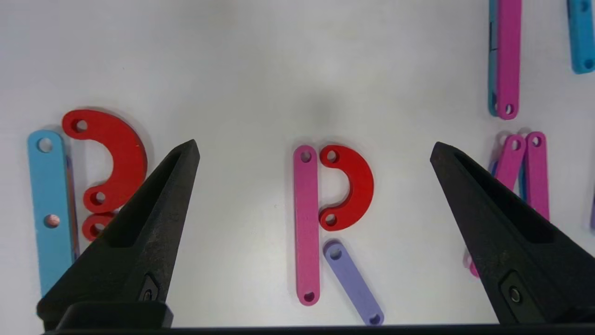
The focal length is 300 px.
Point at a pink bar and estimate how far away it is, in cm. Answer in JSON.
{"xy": [304, 154], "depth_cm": 23.7}
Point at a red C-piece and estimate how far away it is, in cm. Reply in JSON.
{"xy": [347, 162], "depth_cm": 24.2}
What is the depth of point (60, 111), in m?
0.207
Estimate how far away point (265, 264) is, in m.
0.241
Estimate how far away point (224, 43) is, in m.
0.222
